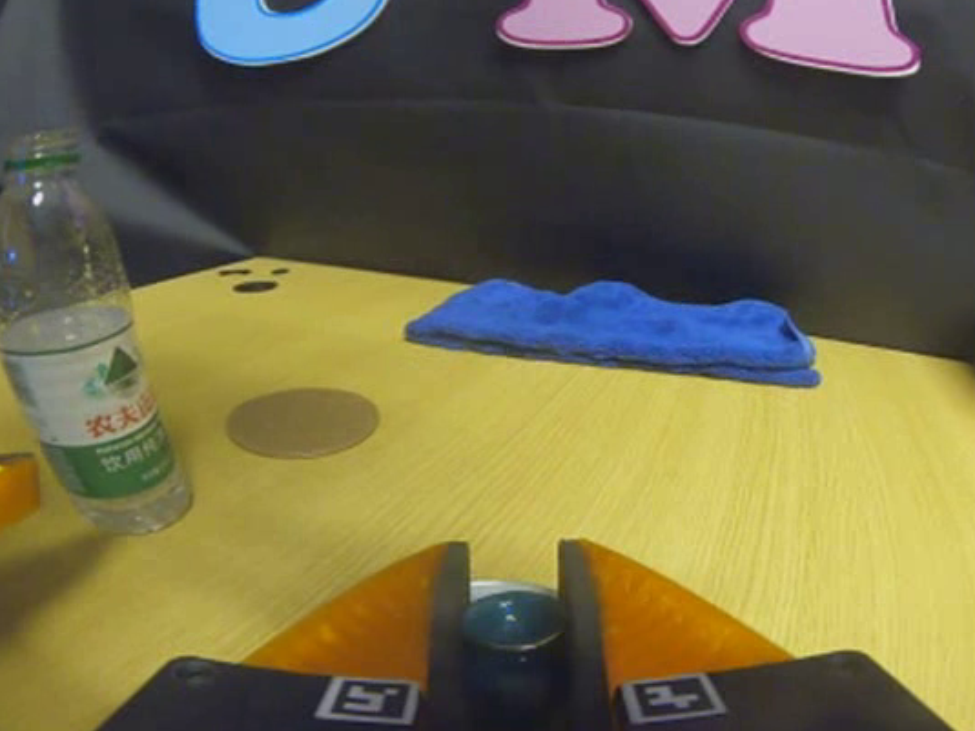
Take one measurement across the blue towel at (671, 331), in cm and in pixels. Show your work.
Physical size ≈ 36.7 cm
Edge pixels: (435, 306), (814, 347)
Apparent size = sqrt((814 - 435)^2 + (347 - 306)^2) = 381 px
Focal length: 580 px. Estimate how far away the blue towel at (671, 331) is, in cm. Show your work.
Depth = focal length * physical size / apparent size = 580 * 36.7 / 381 = 55.9 cm
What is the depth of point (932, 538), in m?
0.250
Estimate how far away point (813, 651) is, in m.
0.189
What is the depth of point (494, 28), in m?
0.515
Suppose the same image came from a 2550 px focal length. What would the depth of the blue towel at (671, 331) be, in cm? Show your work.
Depth = focal length * physical size / apparent size = 2550 * 36.7 / 381 = 245.6 cm
